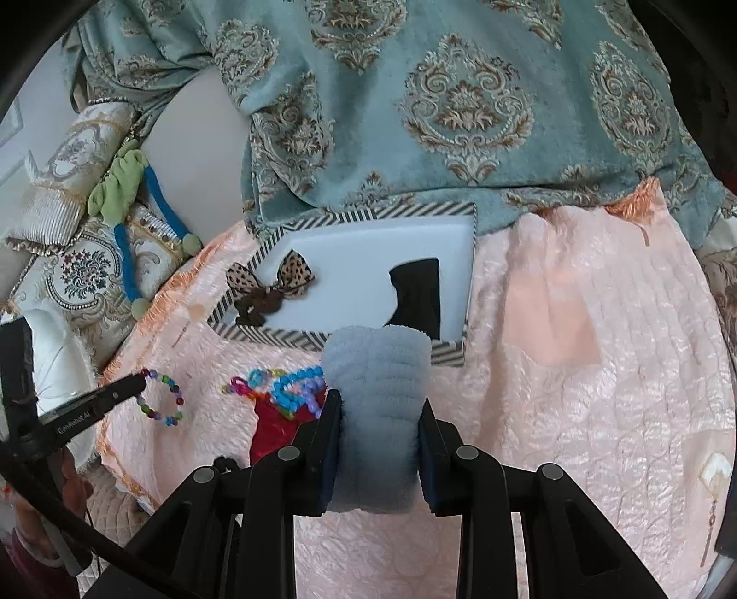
### Estimate the distance from the camera to the point at (226, 249). Report lengths in cm. Return JSON.
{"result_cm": 57.3}

### How far away from the viewer does the point at (375, 435) sit in cm? Return JSON.
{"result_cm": 9.3}

### Which one is deeper in the image, the point at (440, 443) or the point at (318, 127)? Return JSON.
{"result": "point at (318, 127)"}

### For this photo, is the point at (340, 92) or the point at (374, 400) closer to the camera? Return JSON.
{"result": "point at (374, 400)"}

